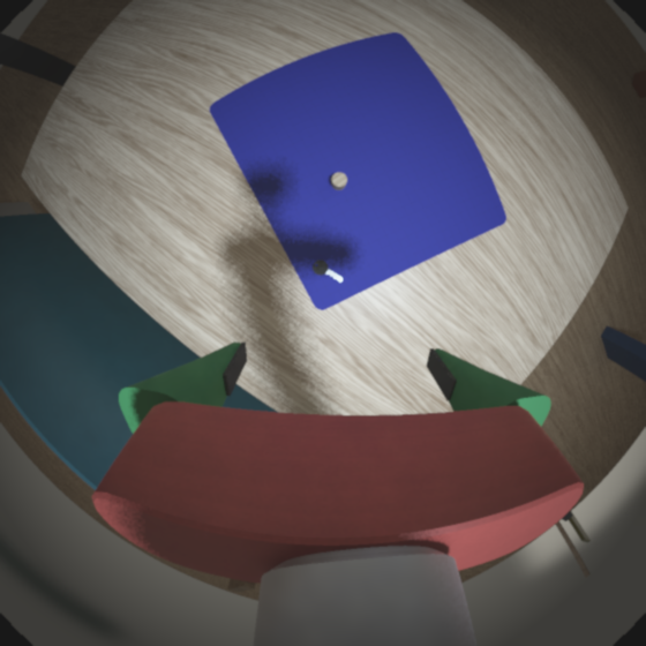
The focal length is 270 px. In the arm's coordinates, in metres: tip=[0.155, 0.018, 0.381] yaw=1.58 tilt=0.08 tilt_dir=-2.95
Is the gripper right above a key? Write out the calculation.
Key: at (324, 270)
Where the gripper would land: (331, 275)
Gap right in the image ≈ -0.010 m
Gap up in the image ≈ 0.007 m
Image right, in the arm's axes = (cos(yaw), sin(yaw)) = (cos(1.58), sin(1.58)) = (-0.009, 1.000)
Image up, in the arm's axes = (-sin(yaw), cos(yaw)) = (-1.000, -0.009)
Move = gap right × image right + gap up × image up = -0.010 × (-0.009, 1.000) + 0.007 × (-1.000, -0.009) = (-0.007, -0.010) m
Goal = tip + move = (0.155, 0.018) + (-0.007, -0.010) = (0.148, 0.008) m
Distance to move = √((-0.007)² + (-0.010)²) = 0.012 m
Lined up (within 0.02 m)? 0.012 < 0.02, so yes
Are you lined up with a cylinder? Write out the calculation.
Cylinder: at (338, 181)
Where the gripper would land: (331, 275)
Gap right in the image ≈ 0.003 m
Gap up in the image ≈ 0.138 m
Image right, in the arm's axes = (cos(yaw), sin(yaw)) = (cos(1.58), sin(1.58)) = (-0.009, 1.000)
Image up, in the arm's axes = (-sin(yaw), cos(yaw)) = (-1.000, -0.009)
Move = gap right × image right + gap up × image up = 0.003 × (-0.009, 1.000) + 0.138 × (-1.000, -0.009) = (-0.138, 0.002) m
Goal = tip + move = (0.155, 0.018) + (-0.138, 0.002) = (0.017, 0.020) m
Distance to move = √((-0.138)² + 0.002²) = 0.138 m
Lined up (within 0.02 m)? 0.138 ≥ 0.02, so no
